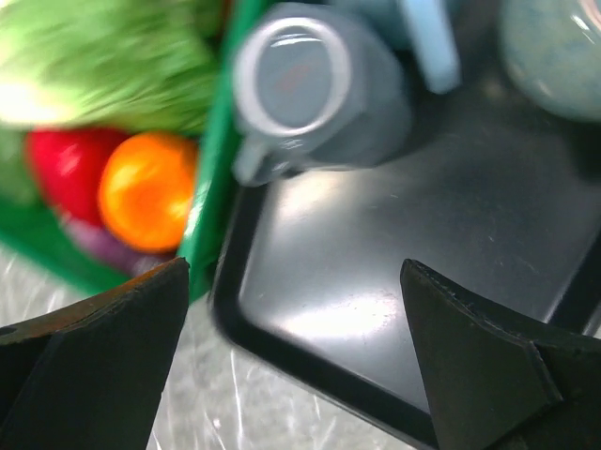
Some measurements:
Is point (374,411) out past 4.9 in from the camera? Yes
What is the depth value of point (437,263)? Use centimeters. 25.5 cm
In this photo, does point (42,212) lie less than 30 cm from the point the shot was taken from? No
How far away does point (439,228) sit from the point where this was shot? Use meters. 0.250 m
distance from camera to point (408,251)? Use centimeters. 26.0 cm
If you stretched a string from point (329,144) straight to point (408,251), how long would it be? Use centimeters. 12.9 cm
